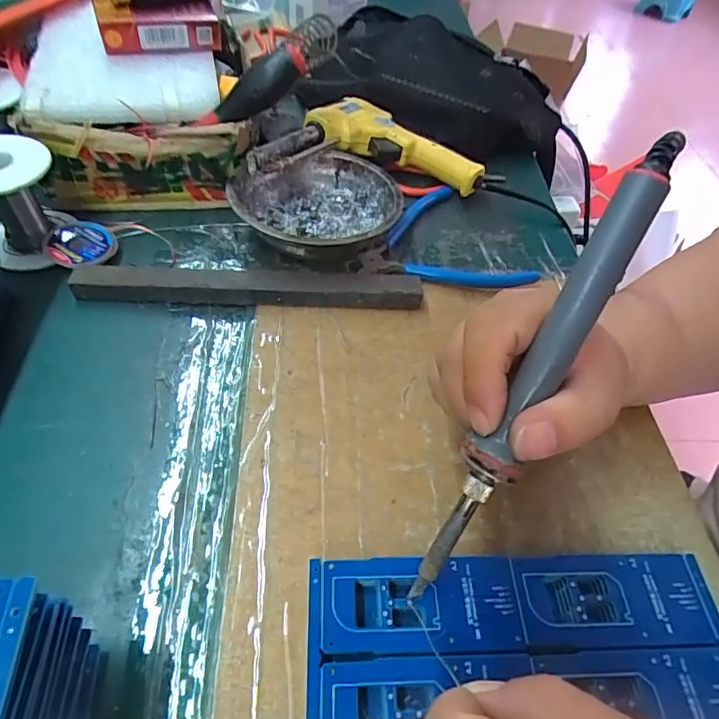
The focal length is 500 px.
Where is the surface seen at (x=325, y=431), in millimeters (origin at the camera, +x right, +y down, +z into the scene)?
(-20, 42, 294)

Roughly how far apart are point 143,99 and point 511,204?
0.30 metres

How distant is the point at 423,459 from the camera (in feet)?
0.95

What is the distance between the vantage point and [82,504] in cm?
26.3

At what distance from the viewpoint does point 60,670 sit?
0.18 m

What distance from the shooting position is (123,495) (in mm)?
266

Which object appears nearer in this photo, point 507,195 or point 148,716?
point 148,716

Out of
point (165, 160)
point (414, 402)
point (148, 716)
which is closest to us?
point (148, 716)

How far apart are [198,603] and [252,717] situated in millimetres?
54

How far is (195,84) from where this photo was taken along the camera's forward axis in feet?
1.23

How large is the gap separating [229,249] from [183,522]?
208 mm

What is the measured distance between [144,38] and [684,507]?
488mm

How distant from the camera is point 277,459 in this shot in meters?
0.28

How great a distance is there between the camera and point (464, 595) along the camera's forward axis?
0.23 meters

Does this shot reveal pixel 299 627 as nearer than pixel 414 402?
Yes

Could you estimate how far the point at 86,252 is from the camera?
0.35m

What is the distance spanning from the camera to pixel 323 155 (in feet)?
1.35

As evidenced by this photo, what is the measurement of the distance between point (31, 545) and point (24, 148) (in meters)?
0.25

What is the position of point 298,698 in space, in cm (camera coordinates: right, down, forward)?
(-2.6, 14.7, 21.5)

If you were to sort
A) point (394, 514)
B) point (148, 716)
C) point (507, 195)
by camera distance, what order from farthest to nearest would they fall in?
point (507, 195) → point (394, 514) → point (148, 716)

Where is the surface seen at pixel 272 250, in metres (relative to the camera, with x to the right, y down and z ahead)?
(-0.067, -0.084, 0.380)

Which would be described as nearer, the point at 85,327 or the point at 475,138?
the point at 85,327

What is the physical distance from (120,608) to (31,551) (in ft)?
0.19
